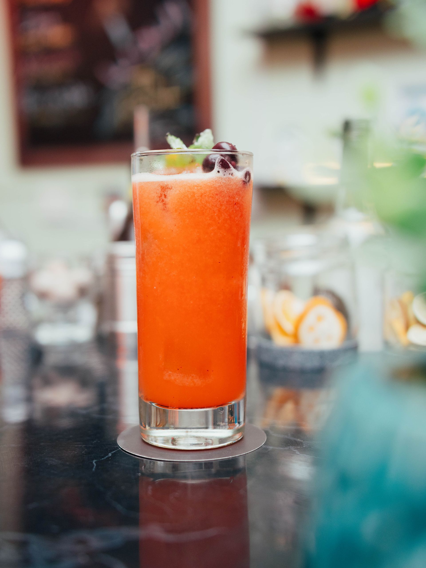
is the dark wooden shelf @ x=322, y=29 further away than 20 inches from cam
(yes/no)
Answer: yes
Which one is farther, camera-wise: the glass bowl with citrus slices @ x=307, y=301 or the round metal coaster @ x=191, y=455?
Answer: the glass bowl with citrus slices
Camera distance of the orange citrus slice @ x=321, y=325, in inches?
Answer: about 28.0 inches
